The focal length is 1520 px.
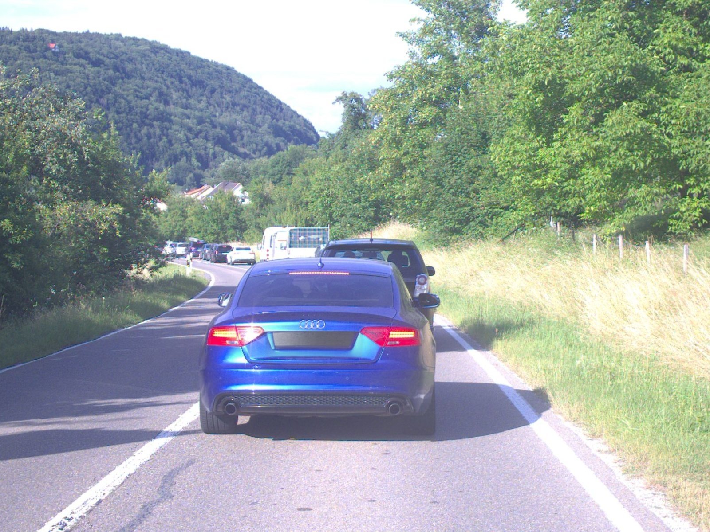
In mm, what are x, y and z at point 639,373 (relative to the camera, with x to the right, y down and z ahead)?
(2832, 1061, 15104)

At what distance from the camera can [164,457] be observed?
1074cm

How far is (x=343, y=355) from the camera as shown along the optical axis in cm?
1099

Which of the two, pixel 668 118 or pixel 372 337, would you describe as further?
pixel 668 118

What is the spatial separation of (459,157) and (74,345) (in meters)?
44.2

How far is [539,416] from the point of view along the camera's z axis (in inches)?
530

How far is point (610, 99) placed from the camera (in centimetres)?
3927

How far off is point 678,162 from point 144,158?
14.4 metres

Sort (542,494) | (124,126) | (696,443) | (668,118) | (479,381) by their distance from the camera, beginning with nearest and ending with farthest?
(542,494)
(696,443)
(479,381)
(668,118)
(124,126)

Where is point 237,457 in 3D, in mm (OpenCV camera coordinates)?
(-827, 1337, 10681)

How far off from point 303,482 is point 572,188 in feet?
121

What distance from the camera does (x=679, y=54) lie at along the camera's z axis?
1483 inches

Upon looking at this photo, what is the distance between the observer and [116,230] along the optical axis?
1413 inches

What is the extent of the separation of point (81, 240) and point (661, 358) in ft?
70.4

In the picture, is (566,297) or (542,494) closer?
(542,494)

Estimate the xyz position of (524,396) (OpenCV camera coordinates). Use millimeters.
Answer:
(1703, 1303, 15269)

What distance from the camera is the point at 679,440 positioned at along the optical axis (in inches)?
429

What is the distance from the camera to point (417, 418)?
11.4m

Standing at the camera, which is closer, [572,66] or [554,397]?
[554,397]

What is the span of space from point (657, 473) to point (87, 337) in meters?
15.0

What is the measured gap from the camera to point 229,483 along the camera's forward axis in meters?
9.57

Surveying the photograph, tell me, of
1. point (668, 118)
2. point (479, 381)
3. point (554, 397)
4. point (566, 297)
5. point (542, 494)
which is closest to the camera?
point (542, 494)

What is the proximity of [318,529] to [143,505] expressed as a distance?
1.22 metres
